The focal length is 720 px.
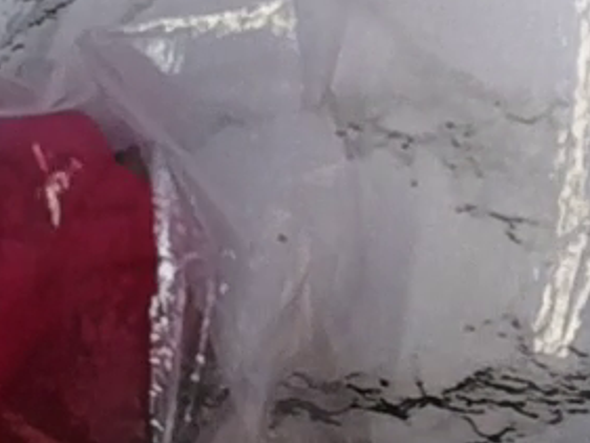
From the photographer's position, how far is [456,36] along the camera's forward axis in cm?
10.6

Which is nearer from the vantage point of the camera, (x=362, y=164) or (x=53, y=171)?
(x=53, y=171)

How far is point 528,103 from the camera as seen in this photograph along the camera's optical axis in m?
0.102

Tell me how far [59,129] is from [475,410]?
0.244ft

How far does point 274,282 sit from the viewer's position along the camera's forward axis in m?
0.118

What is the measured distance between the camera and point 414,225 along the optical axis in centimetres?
11.1

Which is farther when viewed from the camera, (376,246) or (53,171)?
(376,246)

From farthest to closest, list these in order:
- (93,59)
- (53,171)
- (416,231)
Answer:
(93,59)
(416,231)
(53,171)

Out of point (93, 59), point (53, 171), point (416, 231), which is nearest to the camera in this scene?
point (53, 171)

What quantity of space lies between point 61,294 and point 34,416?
1.7 centimetres

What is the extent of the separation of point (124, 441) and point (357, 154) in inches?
2.22

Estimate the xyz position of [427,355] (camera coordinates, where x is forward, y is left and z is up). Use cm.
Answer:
(11.1, -2.1, -2.1)

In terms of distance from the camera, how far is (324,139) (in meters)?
0.117

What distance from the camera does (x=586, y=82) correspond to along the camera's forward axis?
0.321 ft

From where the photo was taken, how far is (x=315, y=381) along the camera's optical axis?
12.0 cm

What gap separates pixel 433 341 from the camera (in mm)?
111

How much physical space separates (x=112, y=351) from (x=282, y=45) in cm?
5.8

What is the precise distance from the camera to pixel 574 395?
3.96 inches

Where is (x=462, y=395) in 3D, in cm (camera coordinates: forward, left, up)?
(10.9, -2.6, -2.7)

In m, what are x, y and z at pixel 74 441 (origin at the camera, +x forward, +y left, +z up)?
(0.092, 0.029, -0.030)

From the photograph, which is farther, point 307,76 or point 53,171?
point 307,76

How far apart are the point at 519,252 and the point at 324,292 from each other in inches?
1.28

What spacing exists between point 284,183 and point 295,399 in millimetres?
37
